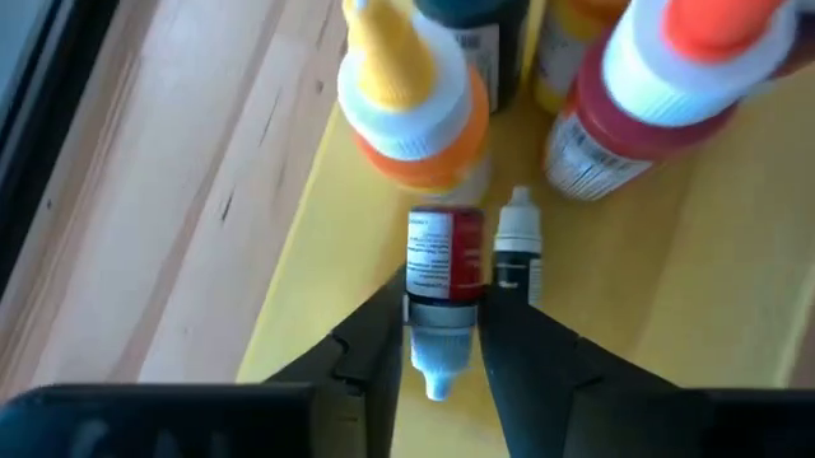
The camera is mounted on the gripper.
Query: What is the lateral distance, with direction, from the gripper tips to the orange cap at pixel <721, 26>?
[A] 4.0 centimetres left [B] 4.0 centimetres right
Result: B
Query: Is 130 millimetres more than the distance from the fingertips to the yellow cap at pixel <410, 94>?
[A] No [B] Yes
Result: B
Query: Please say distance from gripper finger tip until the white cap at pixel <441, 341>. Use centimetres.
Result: 1.3 centimetres
